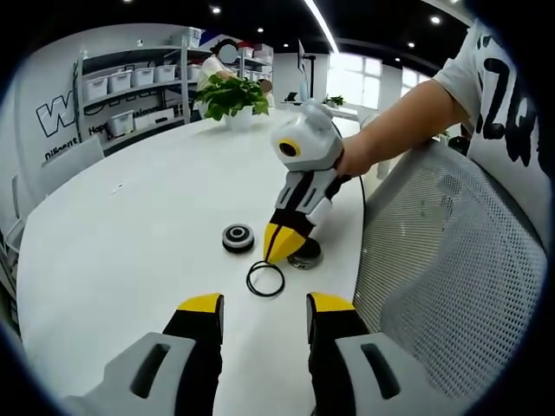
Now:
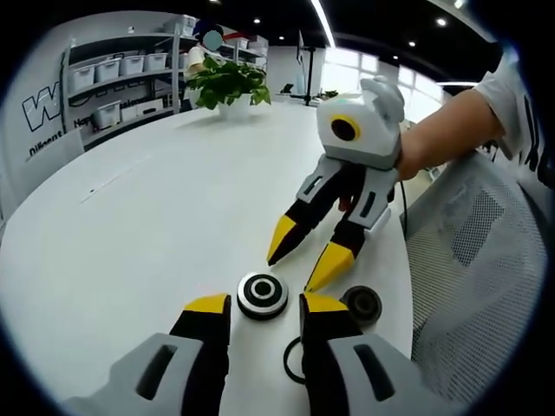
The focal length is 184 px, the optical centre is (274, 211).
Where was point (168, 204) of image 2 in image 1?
[183, 193]
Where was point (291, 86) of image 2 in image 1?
[295, 94]
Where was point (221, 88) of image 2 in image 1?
[225, 102]
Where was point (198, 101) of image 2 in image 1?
[206, 113]
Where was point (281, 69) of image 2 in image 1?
[287, 76]
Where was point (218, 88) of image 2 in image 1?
[223, 102]
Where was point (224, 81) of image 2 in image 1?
[227, 96]
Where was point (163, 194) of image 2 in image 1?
[179, 187]
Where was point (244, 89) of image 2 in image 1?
[245, 102]
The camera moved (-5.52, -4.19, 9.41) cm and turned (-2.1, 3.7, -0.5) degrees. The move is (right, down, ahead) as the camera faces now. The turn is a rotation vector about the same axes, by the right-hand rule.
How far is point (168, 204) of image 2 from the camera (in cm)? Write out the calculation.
Match in image 1: (183, 193)
Lens distortion: too large to triangulate
Estimated depth ≈ 24.4 cm
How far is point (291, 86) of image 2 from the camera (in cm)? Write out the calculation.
Match in image 1: (295, 94)
Lens distortion: too large to triangulate
Estimated depth ≈ 170.4 cm
